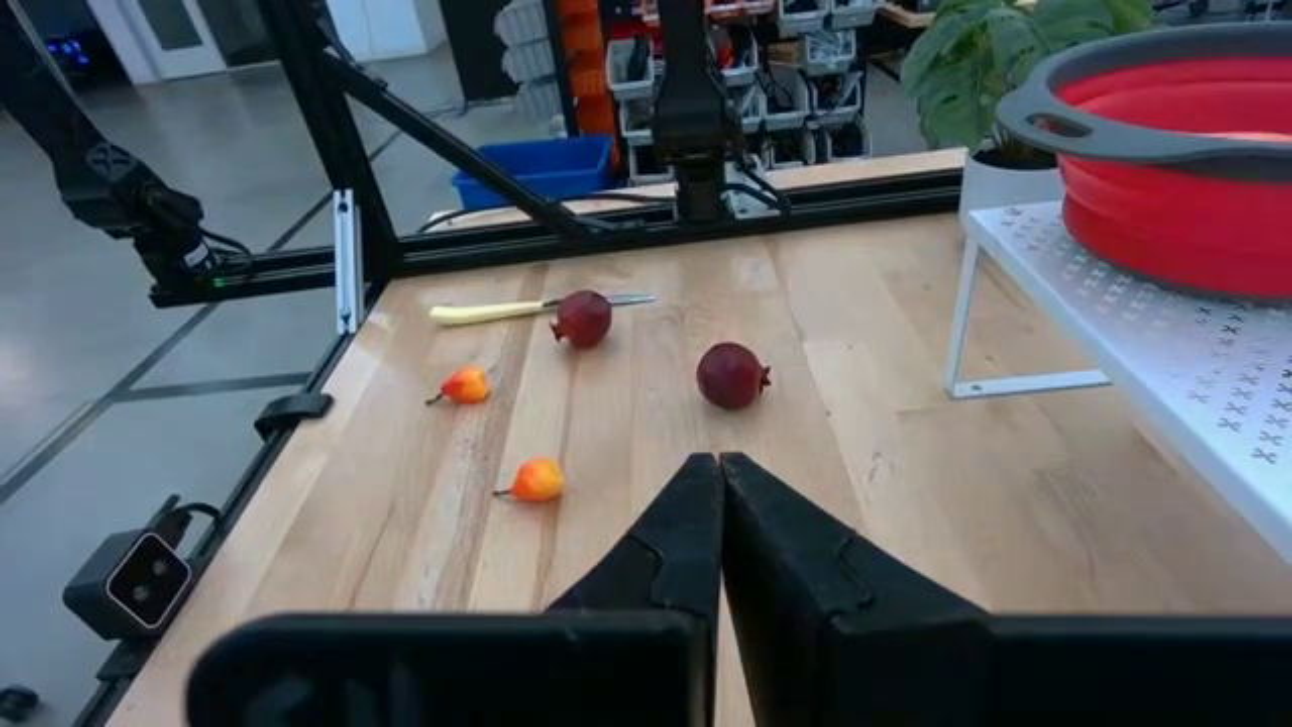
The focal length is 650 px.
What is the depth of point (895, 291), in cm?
58.4
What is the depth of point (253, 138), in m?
4.22
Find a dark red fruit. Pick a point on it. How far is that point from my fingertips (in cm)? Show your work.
Where the fingertips would meet: at (710, 477), depth ≈ 10.9 cm
Dark red fruit: at (733, 380), depth ≈ 46.3 cm
Forward = object depth - fingertip depth = 46.3 - 10.9 = 35.4 cm
Right of the fingertips ≈ 5.1 cm
Down from the fingertips ≈ -0.8 cm
Straight-line distance = sqrt(forward^2 + right^2 + down^2) = sqrt(35.4^2 + 5.1^2 + (-0.8)^2) = 35.8 cm
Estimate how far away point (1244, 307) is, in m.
0.28
